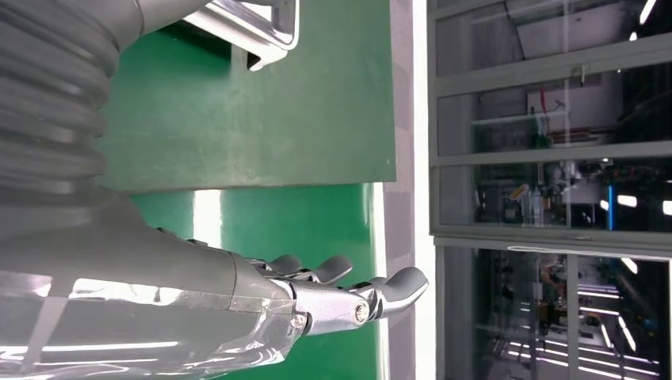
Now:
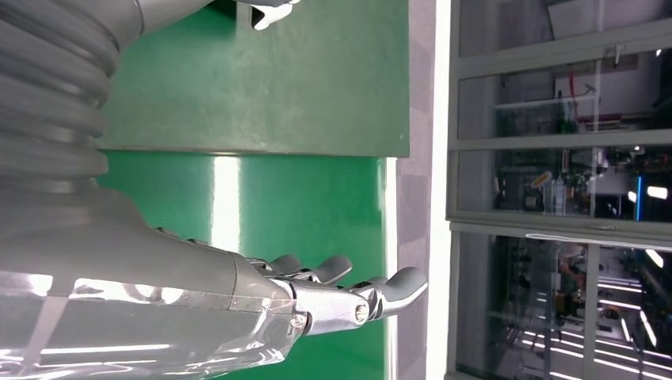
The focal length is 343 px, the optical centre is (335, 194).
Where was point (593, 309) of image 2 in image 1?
[574, 317]
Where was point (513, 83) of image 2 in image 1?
[488, 99]
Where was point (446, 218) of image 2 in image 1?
[430, 233]
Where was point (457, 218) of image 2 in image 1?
[441, 232]
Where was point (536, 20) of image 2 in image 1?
[507, 41]
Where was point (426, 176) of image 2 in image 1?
[409, 193]
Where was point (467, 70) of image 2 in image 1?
[444, 89]
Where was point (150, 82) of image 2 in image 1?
[149, 125]
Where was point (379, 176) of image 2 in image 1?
[366, 197]
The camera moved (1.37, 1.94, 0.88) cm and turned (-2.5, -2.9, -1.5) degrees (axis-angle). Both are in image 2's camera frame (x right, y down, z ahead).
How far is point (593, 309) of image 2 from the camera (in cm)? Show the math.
Match in image 1: (574, 317)
Lens distortion: small
Without the rotation = (574, 317) rotated by (2.5, 2.9, 1.5) degrees = (594, 311)
Disparity in y = 311 − 309 = 2 px, too small to triangulate
Estimated depth ≈ 247.2 cm
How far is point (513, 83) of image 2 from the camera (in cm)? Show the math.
Match in image 1: (488, 99)
Lens distortion: small
Without the rotation = (488, 99) rotated by (2.5, 2.9, 1.5) degrees = (514, 85)
Disparity in y = 85 − 83 = 2 px, too small to triangulate
Estimated depth ≈ 258.5 cm
